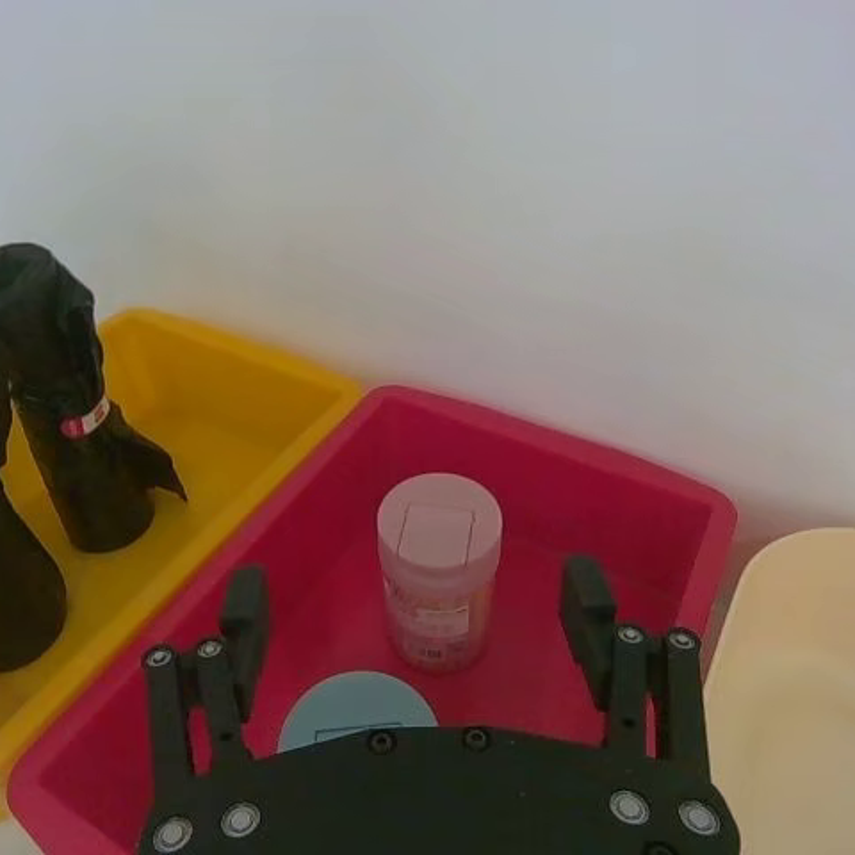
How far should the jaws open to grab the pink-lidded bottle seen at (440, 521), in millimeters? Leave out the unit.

43

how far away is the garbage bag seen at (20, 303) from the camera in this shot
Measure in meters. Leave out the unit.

0.269

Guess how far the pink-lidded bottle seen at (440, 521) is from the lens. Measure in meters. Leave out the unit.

0.276

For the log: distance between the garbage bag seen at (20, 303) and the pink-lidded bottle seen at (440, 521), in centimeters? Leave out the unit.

18.3

